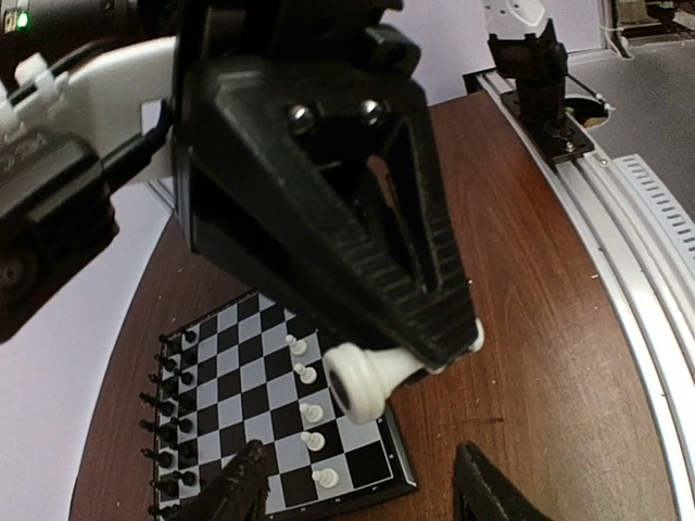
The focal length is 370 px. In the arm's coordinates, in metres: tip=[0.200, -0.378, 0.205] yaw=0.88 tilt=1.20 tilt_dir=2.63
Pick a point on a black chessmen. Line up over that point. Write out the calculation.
Black chessmen: pixel (163, 458)
Spot straight below the gripper: (471, 505)
Offset right in the image ≈ -0.306 m
Offset up in the image ≈ 0.040 m
Image right, in the arm's axes = (cos(yaw), sin(yaw)) = (cos(0.88), sin(0.88)) = (0.637, 0.771)
Image up, in the arm's axes = (-sin(yaw), cos(yaw)) = (-0.771, 0.637)
Move = offset right * image right + offset up * image up = -0.306 * (0.637, 0.771) + 0.040 * (-0.771, 0.637) = (-0.226, -0.210) m
Goal = tip + move = (0.200, -0.378) + (-0.226, -0.210) = (-0.026, -0.588) m
Length of the move = sqrt((-0.226)^2 + (-0.210)^2) = 0.309 m
Lined up before the move (within 0.02 m)? 0.309 >= 0.02, so no
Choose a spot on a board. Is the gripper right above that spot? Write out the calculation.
Board: pixel (244, 393)
Spot straight below the gripper: (471, 505)
Offset right in the image ≈ -0.204 m
Offset up in the image ≈ 0.115 m
Image right, in the arm's axes = (cos(yaw), sin(yaw)) = (cos(0.88), sin(0.88)) = (0.637, 0.771)
Image up, in the arm's axes = (-sin(yaw), cos(yaw)) = (-0.771, 0.637)
Move = offset right * image right + offset up * image up = -0.204 * (0.637, 0.771) + 0.115 * (-0.771, 0.637) = (-0.219, -0.084) m
Goal = tip + move = (0.200, -0.378) + (-0.219, -0.084) = (-0.019, -0.462) m
Length of the move = sqrt((-0.219)^2 + (-0.084)^2) = 0.235 m
Lined up (within 0.02 m)? 0.235 >= 0.02, so no
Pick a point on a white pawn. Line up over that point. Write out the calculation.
White pawn: pixel (307, 373)
Spot straight below the gripper: (471, 505)
Offset right in the image ≈ -0.129 m
Offset up in the image ≈ 0.124 m
Image right, in the arm's axes = (cos(yaw), sin(yaw)) = (cos(0.88), sin(0.88)) = (0.637, 0.771)
Image up, in the arm's axes = (-sin(yaw), cos(yaw)) = (-0.771, 0.637)
Move = offset right * image right + offset up * image up = -0.129 * (0.637, 0.771) + 0.124 * (-0.771, 0.637) = (-0.178, -0.020) m
Goal = tip + move = (0.200, -0.378) + (-0.178, -0.020) = (0.022, -0.398) m
Length of the move = sqrt((-0.178)^2 + (-0.020)^2) = 0.179 m
Lined up before the move (within 0.02 m)? 0.179 >= 0.02, so no
